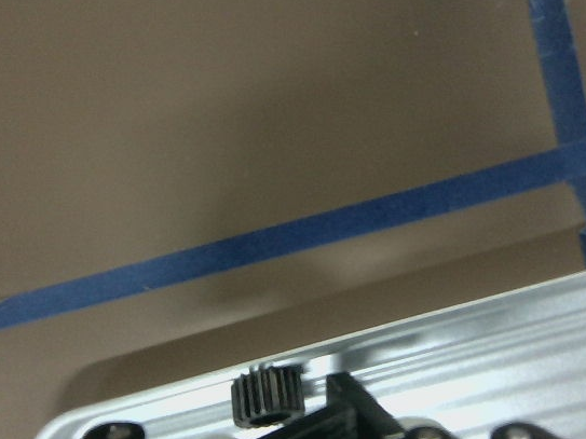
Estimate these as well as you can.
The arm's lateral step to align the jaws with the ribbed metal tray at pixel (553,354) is 0.061m to the right.
